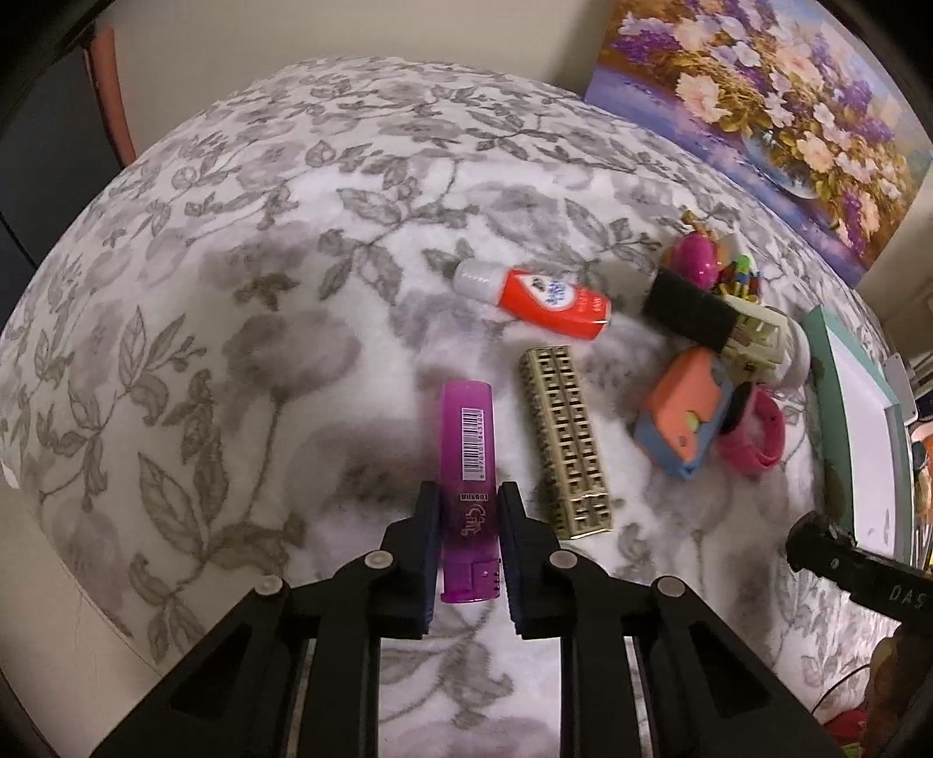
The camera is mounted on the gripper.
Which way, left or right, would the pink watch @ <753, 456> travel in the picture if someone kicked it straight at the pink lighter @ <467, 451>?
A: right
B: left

B

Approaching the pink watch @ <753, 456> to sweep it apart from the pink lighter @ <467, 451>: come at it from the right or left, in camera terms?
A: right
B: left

B

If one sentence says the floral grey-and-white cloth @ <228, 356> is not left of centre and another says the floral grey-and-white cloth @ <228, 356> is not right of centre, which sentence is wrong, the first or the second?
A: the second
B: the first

B

